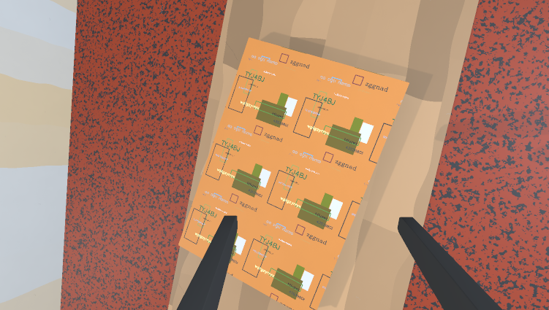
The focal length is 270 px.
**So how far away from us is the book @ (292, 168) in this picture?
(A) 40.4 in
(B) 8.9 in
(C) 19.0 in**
(B) 8.9 in

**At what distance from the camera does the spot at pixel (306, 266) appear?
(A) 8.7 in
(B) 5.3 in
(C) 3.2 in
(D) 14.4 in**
(A) 8.7 in

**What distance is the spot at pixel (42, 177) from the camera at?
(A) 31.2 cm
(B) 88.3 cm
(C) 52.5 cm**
(C) 52.5 cm

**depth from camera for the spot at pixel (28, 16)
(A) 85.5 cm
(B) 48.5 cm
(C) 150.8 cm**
(B) 48.5 cm

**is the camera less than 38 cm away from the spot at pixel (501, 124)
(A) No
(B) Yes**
(B) Yes

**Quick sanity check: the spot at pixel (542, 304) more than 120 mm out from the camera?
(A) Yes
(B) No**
(A) Yes

